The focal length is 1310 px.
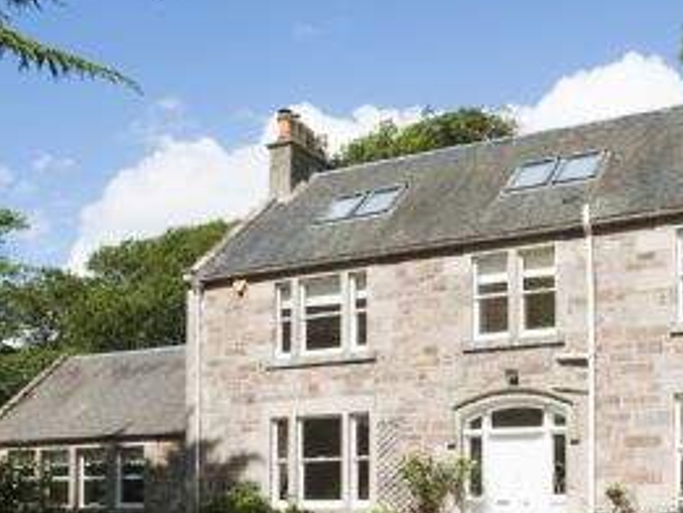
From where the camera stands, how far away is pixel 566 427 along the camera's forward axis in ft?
80.8

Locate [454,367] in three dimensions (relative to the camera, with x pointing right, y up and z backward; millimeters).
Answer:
(2164, -2166, -25975)

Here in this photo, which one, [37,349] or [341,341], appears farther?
[37,349]

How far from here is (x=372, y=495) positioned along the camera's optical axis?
26569mm

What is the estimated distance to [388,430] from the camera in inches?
1049

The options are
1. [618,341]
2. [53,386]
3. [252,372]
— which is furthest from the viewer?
[53,386]

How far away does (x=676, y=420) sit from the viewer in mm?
23542

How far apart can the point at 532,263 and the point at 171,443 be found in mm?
9804

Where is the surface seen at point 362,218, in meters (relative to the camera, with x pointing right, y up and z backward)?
(0.43, 0.83, -28.92)

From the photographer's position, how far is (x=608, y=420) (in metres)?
24.2

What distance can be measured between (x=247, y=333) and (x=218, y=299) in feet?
3.81

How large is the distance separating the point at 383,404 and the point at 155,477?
658 cm

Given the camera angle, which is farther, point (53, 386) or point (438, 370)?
point (53, 386)

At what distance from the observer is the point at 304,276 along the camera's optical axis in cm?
2824

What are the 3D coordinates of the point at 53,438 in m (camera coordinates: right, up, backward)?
(-7.16, -4.52, -32.26)

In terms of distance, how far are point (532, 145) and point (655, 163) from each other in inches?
138

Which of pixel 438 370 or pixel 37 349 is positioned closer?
pixel 438 370

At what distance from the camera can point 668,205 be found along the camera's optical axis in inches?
948

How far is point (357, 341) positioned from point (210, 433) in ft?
13.6

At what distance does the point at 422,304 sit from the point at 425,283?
1.39 feet

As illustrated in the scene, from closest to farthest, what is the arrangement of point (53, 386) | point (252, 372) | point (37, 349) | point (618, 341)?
point (618, 341) → point (252, 372) → point (53, 386) → point (37, 349)

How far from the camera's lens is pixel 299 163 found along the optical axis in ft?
108

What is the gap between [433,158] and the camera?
30297mm
